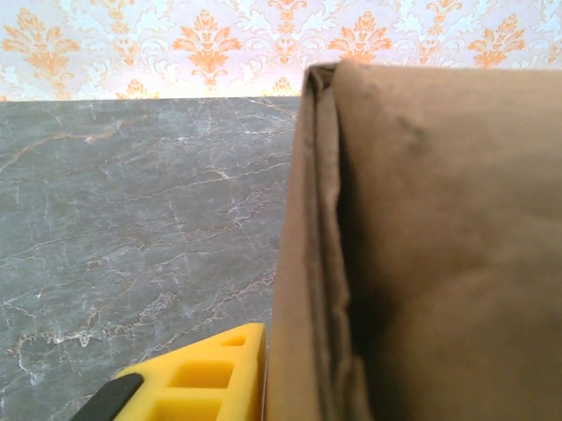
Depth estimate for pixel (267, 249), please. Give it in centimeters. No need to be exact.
about 22 centimeters
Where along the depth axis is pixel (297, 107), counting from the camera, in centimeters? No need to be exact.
about 32 centimeters
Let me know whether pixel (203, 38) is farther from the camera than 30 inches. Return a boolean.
false
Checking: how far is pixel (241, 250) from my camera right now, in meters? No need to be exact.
about 0.22 meters
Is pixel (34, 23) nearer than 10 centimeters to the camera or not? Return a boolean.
false
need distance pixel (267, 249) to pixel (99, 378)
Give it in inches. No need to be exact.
about 4 inches
